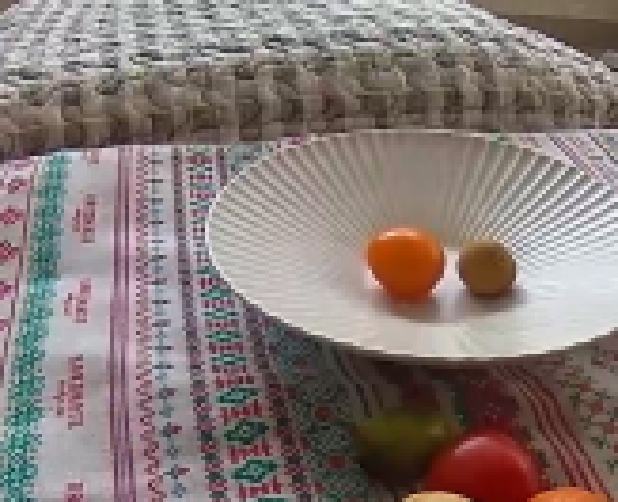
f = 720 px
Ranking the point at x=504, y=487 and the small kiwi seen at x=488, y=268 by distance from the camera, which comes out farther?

The small kiwi seen at x=488, y=268.

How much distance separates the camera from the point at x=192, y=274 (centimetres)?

36.0 cm.

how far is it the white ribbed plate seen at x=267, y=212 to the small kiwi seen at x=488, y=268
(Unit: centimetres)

10.9 cm.

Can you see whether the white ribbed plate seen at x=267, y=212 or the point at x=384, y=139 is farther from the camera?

The point at x=384, y=139.

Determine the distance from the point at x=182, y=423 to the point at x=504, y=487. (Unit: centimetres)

12.2 cm.

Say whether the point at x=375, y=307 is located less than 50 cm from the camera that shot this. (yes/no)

Yes.

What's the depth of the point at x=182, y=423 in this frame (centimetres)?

26.2 cm.

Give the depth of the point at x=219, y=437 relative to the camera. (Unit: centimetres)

25.7 cm.

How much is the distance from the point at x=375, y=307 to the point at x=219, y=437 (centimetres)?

9.9 cm.

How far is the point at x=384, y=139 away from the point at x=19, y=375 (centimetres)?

23.3 cm.

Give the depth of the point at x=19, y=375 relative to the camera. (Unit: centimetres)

29.4 cm.

